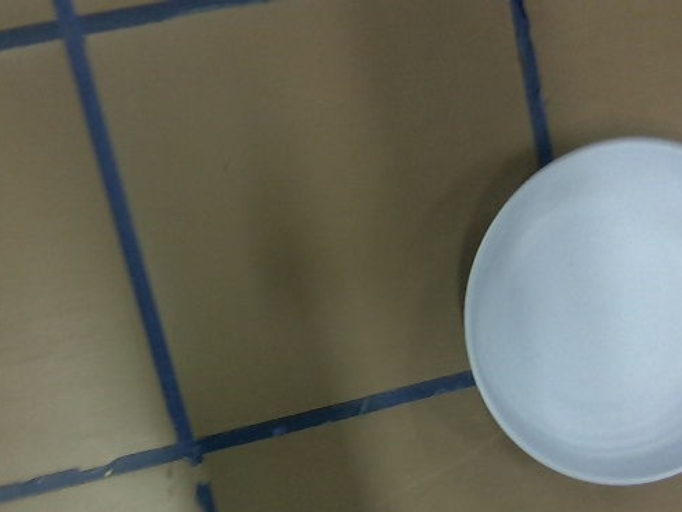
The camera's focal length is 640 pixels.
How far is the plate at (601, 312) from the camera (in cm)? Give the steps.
Real size ≈ 19.4 cm
Opposite edges: (599, 143), (599, 482)
Size in the image = 482 - 143 = 339 px
Depth = focal length × real size / size in the image = 640 × 19.4 / 339 = 36.6 cm
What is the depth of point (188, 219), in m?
0.360
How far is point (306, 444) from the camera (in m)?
0.383
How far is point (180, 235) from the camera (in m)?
0.360
